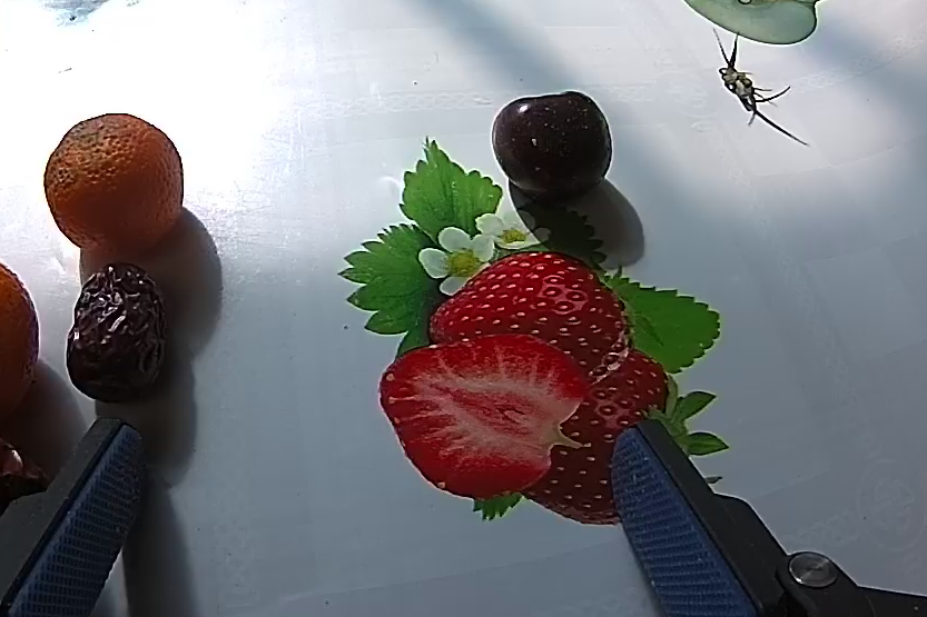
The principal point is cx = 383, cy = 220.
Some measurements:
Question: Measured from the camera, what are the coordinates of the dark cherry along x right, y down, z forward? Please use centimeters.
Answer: (3.8, -2.1, 14.4)

